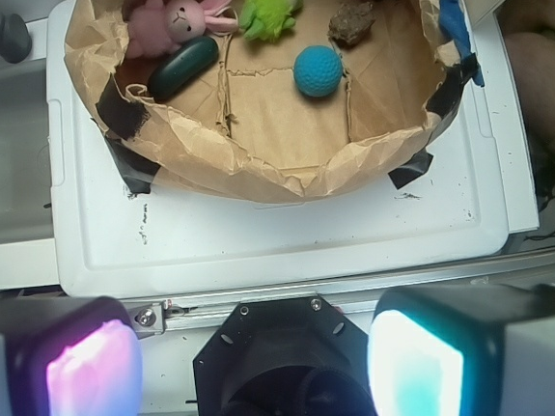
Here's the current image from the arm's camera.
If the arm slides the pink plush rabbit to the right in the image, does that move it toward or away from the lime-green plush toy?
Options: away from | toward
toward

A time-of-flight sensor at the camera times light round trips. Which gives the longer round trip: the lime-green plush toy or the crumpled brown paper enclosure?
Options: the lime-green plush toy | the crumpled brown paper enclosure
the lime-green plush toy

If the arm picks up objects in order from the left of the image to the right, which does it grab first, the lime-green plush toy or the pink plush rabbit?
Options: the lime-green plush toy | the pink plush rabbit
the pink plush rabbit

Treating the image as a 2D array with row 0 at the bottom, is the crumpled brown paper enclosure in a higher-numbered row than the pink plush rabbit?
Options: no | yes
no

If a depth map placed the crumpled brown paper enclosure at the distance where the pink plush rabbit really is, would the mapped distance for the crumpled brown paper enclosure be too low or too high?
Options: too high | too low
too high

